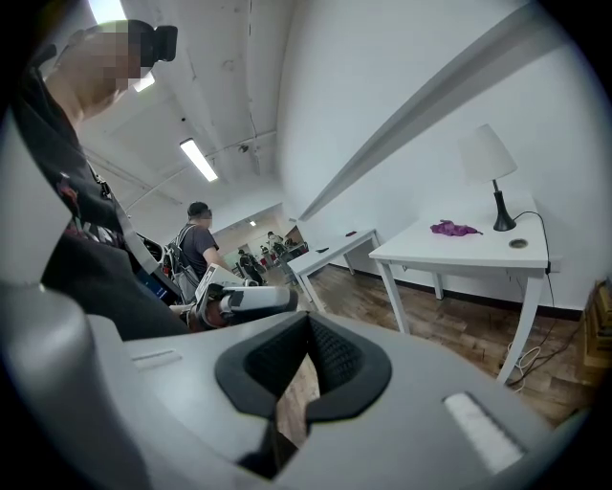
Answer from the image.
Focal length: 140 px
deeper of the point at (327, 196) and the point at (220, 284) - the point at (327, 196)
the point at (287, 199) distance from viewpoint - 3.8 m
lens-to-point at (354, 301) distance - 1.7 m
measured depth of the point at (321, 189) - 1.9 m
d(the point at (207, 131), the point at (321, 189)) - 2.1 m
